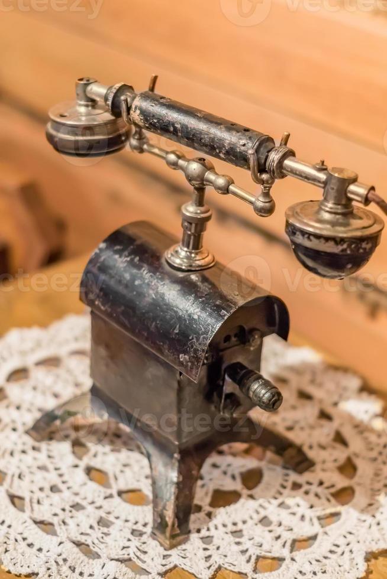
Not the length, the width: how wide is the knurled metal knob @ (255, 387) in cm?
1.8
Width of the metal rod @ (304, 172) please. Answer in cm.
1.1
